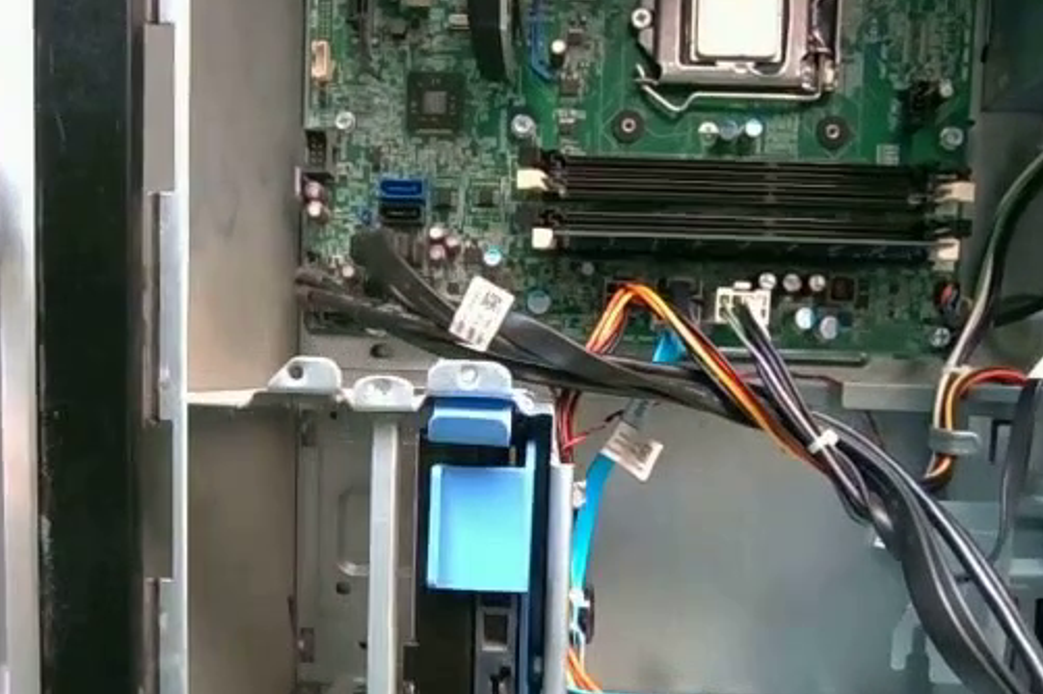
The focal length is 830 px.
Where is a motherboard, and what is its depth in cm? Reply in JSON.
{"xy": [715, 117], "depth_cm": 30.0}
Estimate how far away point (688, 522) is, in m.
0.332
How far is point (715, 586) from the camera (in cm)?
33.4
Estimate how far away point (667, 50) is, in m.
0.295
